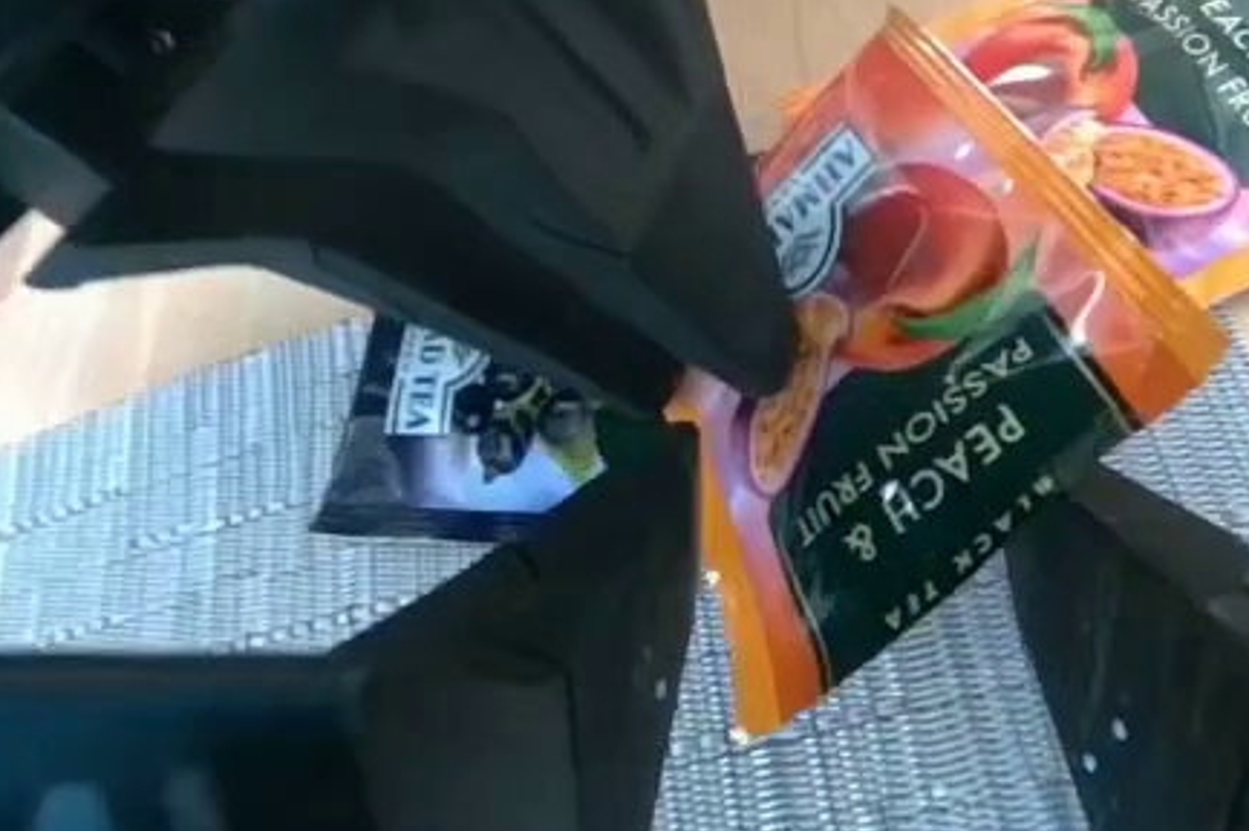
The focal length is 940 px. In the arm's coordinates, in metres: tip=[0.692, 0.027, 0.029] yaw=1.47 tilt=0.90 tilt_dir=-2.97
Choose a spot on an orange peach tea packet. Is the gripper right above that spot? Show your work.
Orange peach tea packet: pixel (956, 399)
Going straight down, the gripper lands at: (857, 490)
Offset right in the image ≈ 0.014 m
Offset up in the image ≈ 0.005 m
Image right, in the arm's axes = (cos(yaw), sin(yaw)) = (cos(1.47), sin(1.47)) = (0.101, 0.995)
Image up, in the arm's axes = (-sin(yaw), cos(yaw)) = (-0.995, 0.101)
Move = offset right · image right + offset up · image up = 0.014 · (0.101, 0.995) + 0.005 · (-0.995, 0.101) = (-0.004, 0.014) m
New position = tip + move = (0.692, 0.027) + (-0.004, 0.014) = (0.688, 0.041) m
Distance to move = √((-0.004)² + 0.014²) = 0.015 m
Lined up (within 0.02 m)? 0.015 < 0.02, so yes
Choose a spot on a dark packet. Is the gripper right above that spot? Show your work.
Dark packet: pixel (468, 434)
Going straight down, the gripper lands at: (857, 490)
Offset right in the image ≈ -0.068 m
Offset up in the image ≈ 0.021 m
Image right, in the arm's axes = (cos(yaw), sin(yaw)) = (cos(1.47), sin(1.47)) = (0.101, 0.995)
Image up, in the arm's axes = (-sin(yaw), cos(yaw)) = (-0.995, 0.101)
Move = offset right · image right + offset up · image up = -0.068 · (0.101, 0.995) + 0.021 · (-0.995, 0.101) = (-0.028, -0.066) m
New position = tip + move = (0.692, 0.027) + (-0.028, -0.066) = (0.664, -0.039) m
Distance to move = √((-0.028)² + (-0.066)²) = 0.072 m
Lined up (within 0.02 m)? 0.072 ≥ 0.02, so no
